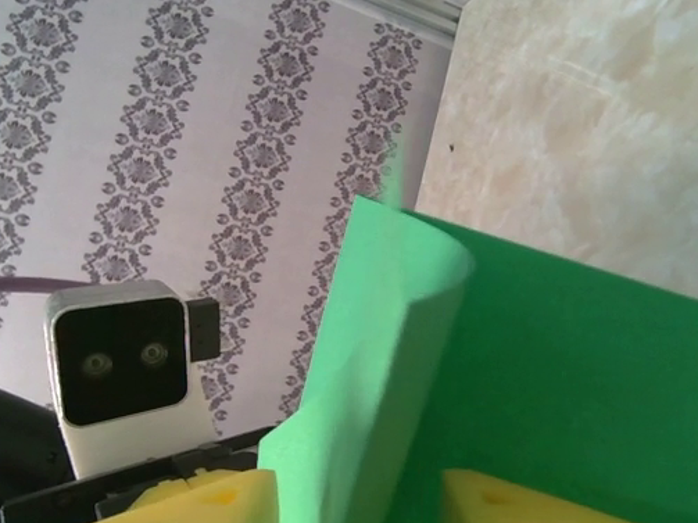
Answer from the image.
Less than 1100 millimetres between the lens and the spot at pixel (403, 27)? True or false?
True.

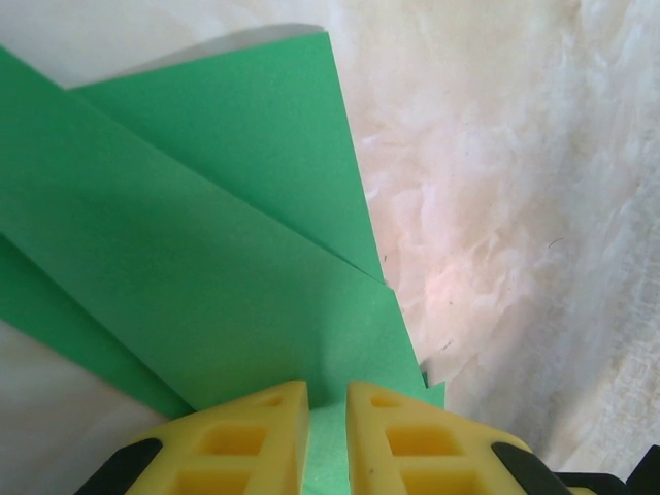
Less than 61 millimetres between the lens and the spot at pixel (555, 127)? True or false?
False.

